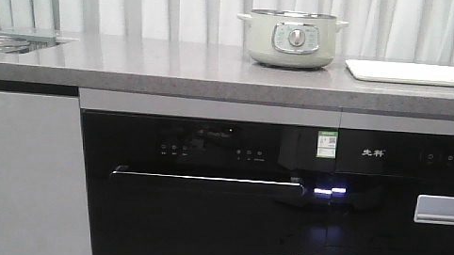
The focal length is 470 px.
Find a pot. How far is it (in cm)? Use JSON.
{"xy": [283, 39], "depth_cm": 118.1}
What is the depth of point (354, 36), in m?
1.60
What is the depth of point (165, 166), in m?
1.08
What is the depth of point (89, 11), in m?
1.58
